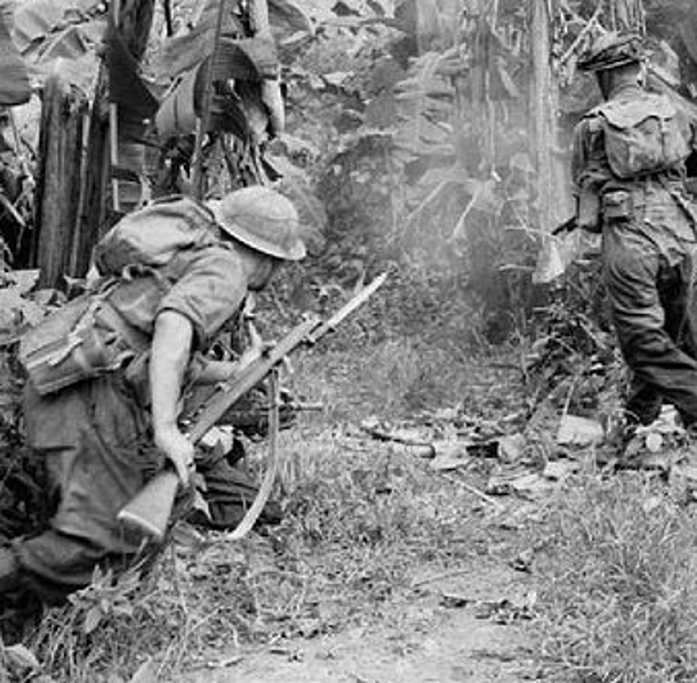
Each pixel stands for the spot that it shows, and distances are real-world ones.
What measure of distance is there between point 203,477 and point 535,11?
4.69 metres

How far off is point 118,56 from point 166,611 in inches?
92.2

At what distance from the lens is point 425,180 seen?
32.3 feet

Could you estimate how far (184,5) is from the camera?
817 cm

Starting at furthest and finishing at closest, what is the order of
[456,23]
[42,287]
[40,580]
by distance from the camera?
[456,23]
[42,287]
[40,580]

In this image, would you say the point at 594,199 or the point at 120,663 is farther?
the point at 594,199

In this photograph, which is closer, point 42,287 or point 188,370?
point 188,370

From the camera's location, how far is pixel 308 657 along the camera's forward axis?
452 centimetres

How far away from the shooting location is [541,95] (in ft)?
28.3

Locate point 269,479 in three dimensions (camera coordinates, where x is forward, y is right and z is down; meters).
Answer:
(4.73, -0.28, 0.48)

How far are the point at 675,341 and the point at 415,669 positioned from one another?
10.3 ft

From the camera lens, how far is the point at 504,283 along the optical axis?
9671mm

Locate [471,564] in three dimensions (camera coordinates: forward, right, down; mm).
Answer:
(5363, 490, 883)

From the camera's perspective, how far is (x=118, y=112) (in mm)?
5784

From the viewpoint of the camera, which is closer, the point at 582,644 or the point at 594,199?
the point at 582,644

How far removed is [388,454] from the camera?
6.39m

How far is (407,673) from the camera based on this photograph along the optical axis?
4.42 metres

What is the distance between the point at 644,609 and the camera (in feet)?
14.3

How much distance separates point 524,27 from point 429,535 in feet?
16.6

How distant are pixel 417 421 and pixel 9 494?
333cm

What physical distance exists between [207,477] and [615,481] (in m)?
1.68

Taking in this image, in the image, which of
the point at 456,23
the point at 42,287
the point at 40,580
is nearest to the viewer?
the point at 40,580

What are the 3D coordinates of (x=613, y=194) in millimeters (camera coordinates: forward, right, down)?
(6509, 1307, -721)
